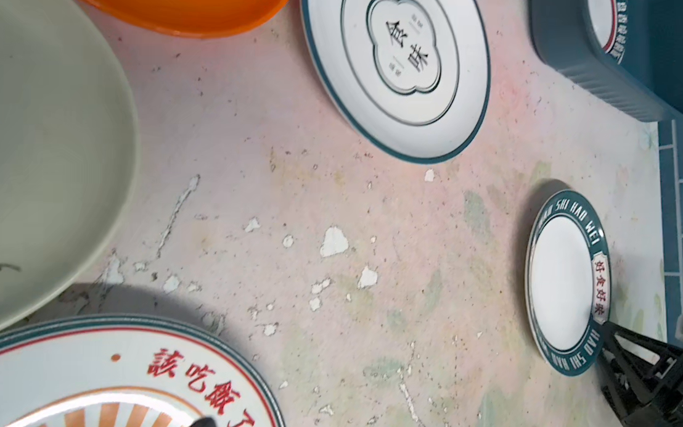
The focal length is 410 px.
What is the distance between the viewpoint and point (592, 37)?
348mm

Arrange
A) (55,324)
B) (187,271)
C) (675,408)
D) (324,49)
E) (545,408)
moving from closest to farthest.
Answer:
(55,324) → (187,271) → (324,49) → (675,408) → (545,408)

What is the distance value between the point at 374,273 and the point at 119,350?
148 millimetres

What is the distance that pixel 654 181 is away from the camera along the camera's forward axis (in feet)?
1.956

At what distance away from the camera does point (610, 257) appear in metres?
0.453

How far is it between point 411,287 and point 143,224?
176 millimetres

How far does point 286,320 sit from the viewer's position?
260 millimetres

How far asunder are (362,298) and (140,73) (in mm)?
176

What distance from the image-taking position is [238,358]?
22.7cm

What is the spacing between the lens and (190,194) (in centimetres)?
23.7

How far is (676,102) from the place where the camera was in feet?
1.716

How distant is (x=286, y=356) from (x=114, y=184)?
124mm

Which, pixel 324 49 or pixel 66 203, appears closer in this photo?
pixel 66 203

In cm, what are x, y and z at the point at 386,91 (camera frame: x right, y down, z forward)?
(3.5, -8.3, 30.0)

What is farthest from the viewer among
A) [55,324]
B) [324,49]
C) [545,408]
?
[545,408]

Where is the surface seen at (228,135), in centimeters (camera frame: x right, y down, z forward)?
(-6.0, -4.1, 24.7)

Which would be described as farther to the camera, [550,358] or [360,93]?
[550,358]

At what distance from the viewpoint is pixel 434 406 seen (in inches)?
12.52

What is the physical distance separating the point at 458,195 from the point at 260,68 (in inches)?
7.20

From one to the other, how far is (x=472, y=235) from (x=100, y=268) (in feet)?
0.851

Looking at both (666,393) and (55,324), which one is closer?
(55,324)

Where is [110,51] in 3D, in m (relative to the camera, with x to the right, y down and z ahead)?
(-0.098, -0.068, 0.204)

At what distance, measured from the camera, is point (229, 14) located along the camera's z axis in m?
0.237
